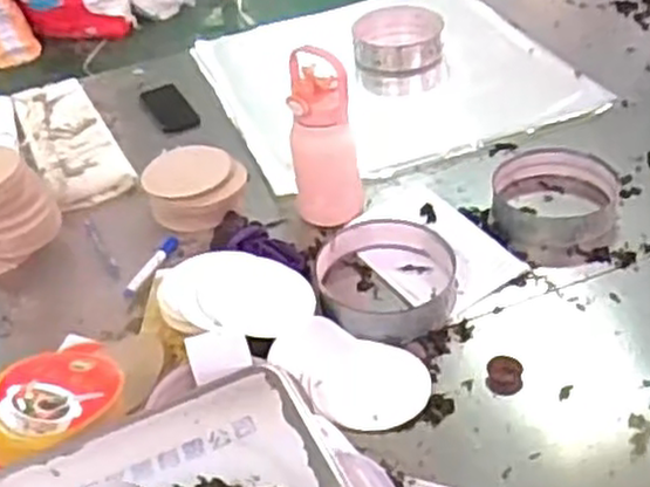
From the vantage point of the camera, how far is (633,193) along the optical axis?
128.5 centimetres

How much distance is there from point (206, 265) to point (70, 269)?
242 mm

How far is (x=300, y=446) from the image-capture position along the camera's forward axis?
2.067ft

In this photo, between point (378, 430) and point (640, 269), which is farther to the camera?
point (640, 269)

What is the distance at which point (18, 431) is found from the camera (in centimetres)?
85.0

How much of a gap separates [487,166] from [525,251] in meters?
0.20

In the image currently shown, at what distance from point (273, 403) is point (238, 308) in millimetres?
436

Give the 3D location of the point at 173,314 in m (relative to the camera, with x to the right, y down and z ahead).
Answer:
(-0.190, 0.089, 1.074)

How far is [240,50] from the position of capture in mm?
1673

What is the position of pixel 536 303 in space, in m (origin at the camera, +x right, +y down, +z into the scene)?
(0.277, 0.079, 1.132)

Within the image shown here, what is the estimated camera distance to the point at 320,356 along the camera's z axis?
1.06 meters

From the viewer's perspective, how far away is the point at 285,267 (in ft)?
3.80

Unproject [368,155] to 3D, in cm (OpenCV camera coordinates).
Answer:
(8.4, -17.3, 168.0)

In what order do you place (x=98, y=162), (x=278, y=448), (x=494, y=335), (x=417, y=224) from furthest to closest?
(x=98, y=162)
(x=417, y=224)
(x=494, y=335)
(x=278, y=448)

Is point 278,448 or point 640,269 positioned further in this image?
point 640,269

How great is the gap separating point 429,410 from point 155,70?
997mm

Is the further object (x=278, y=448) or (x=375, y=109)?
(x=375, y=109)

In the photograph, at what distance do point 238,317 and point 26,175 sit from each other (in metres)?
0.39

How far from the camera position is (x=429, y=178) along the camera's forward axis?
53.03 inches

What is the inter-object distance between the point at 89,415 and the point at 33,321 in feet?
1.19

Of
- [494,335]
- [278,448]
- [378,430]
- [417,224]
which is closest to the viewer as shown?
[278,448]

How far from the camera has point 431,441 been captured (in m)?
0.97

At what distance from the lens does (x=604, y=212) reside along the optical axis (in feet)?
4.11
